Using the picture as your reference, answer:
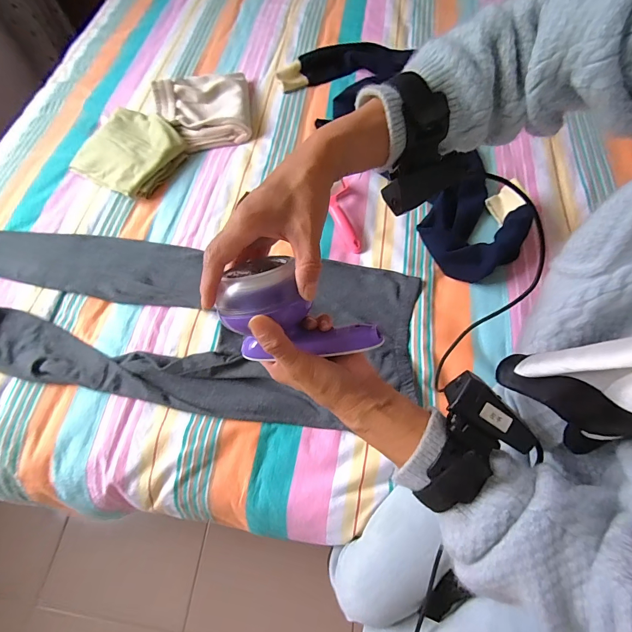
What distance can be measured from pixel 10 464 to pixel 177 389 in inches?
12.12

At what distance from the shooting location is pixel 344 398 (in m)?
0.28

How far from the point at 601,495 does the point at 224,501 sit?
18.62 inches

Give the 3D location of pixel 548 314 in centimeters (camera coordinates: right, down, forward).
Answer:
(16.9, -0.1, 25.4)

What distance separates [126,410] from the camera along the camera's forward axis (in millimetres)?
581

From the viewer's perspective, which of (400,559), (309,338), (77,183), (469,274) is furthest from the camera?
(77,183)

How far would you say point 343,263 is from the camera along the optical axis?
65.9cm

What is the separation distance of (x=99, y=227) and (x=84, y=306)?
184 mm

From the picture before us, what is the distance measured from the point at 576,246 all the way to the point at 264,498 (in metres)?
0.49

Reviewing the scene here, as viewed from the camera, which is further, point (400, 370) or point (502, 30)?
point (400, 370)

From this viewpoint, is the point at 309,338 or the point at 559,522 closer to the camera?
the point at 559,522

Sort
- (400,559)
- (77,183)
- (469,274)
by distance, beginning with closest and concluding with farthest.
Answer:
1. (400,559)
2. (469,274)
3. (77,183)

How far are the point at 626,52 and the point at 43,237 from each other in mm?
927

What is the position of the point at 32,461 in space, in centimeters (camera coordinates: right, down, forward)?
(-45.7, 23.5, 56.4)

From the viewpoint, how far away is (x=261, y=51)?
0.96 meters

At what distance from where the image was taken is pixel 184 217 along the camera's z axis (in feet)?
2.46

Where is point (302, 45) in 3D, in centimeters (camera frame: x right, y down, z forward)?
(-3.7, -75.4, 97.3)

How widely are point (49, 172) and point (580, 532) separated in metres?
1.11

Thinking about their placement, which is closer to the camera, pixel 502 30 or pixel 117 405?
pixel 502 30

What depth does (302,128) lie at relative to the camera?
858 millimetres

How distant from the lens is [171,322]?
0.64 meters

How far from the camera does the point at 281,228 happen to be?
0.867ft

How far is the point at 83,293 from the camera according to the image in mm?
681
